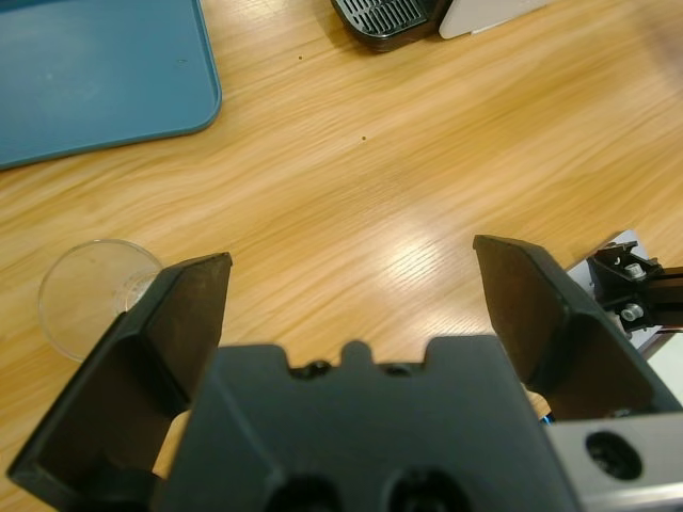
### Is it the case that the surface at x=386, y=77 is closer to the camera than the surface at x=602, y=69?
Yes.

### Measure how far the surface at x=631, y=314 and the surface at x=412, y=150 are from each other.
Around 10.2 in.

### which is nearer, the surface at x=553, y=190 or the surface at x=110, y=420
The surface at x=110, y=420.

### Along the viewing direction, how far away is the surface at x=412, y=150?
Around 12.4 in.

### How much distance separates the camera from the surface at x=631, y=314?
Around 11.6 in.

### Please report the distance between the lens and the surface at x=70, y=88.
Around 10.5 in.

